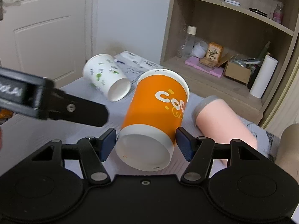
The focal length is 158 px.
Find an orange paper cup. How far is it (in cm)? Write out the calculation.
Position in the image: (158, 109)
Edge pixels: (127, 111), (178, 127)
Span in the image = √((178 - 127)² + (127 - 111)²) = 53 px
Real span ≈ 4.7 cm
Depth = focal length · real span / span in the image = 158 · 4.7 / 53 = 14.0 cm
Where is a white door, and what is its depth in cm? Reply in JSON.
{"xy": [31, 12], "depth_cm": 71.9}
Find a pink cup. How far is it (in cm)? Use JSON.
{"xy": [224, 122], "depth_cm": 20.4}
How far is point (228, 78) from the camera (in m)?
0.618
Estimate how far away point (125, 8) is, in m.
1.031
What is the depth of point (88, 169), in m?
0.060
